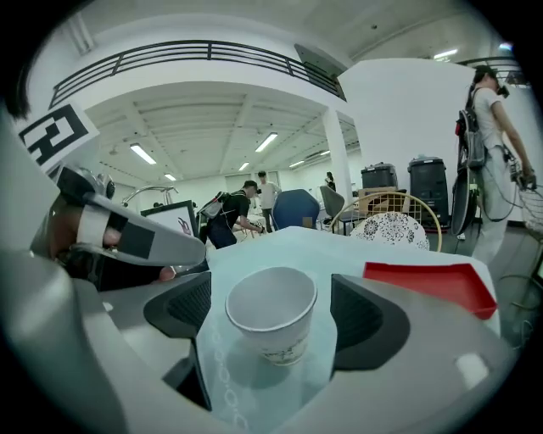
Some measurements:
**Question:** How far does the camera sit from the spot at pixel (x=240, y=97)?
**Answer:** Around 5.6 feet.

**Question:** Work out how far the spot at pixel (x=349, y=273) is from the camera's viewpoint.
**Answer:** Around 0.6 feet.

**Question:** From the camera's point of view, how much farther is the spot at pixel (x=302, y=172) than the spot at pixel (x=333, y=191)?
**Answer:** Around 13.2 feet.

